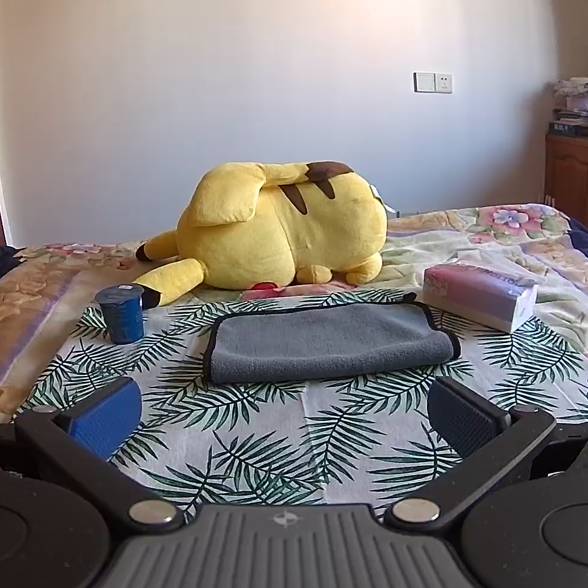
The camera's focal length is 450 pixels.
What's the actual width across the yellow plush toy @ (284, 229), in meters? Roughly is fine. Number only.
0.22
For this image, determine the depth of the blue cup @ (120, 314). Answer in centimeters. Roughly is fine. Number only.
56
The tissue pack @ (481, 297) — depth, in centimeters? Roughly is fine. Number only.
57
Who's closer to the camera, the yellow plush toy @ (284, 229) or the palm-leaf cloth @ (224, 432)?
palm-leaf cloth
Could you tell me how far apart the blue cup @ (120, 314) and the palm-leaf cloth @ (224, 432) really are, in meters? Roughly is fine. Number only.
0.24
